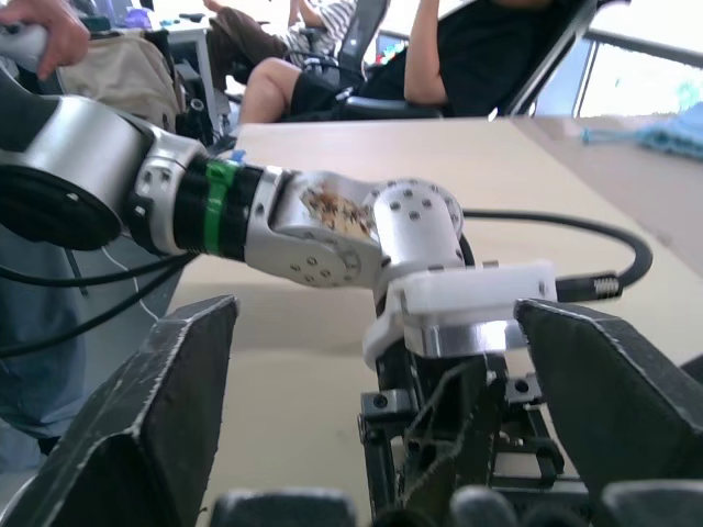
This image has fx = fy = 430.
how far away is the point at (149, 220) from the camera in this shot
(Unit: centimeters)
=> 22.7 centimeters
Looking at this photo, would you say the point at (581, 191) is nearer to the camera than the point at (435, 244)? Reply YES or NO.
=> NO
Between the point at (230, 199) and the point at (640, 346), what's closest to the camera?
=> the point at (640, 346)
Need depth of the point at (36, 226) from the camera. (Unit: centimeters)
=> 22.5 centimeters
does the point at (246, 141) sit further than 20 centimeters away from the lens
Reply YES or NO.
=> YES
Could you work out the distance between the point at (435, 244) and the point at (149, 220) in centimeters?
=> 15.0 centimeters
